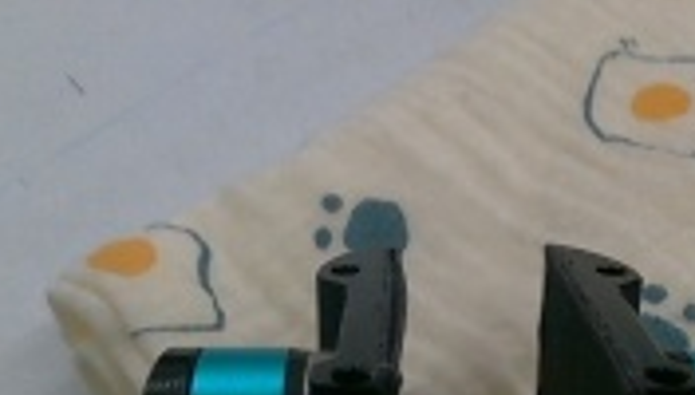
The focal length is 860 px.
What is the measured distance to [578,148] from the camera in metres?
0.136

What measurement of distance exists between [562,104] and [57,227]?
3.53 inches

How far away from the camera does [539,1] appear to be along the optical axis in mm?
160

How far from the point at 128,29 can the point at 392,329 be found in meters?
0.121

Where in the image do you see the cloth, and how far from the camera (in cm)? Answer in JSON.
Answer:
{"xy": [578, 183], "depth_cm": 12.7}

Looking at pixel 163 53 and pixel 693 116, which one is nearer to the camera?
pixel 693 116

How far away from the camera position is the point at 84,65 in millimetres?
176

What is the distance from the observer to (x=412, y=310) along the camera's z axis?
10.0 centimetres

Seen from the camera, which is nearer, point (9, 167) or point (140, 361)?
point (140, 361)

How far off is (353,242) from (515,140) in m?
0.041

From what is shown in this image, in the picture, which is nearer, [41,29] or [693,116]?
[693,116]

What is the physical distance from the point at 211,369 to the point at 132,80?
0.105m

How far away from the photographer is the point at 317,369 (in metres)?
0.075

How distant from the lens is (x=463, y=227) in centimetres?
11.3

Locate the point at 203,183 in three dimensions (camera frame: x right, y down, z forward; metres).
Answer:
(-0.026, -0.002, 0.160)

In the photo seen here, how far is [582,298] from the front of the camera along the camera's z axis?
8.6 cm

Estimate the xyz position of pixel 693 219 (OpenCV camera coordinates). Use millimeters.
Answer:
(51, 3, 123)

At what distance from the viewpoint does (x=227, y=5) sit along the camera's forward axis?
18.6cm
